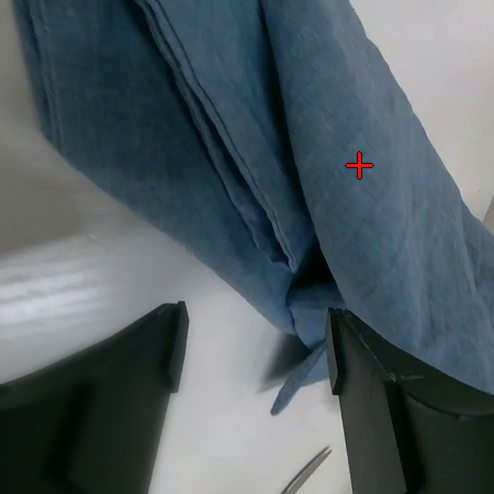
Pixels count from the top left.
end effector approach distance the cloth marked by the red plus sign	1.7 in
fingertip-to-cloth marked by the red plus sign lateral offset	right by 1.4 in
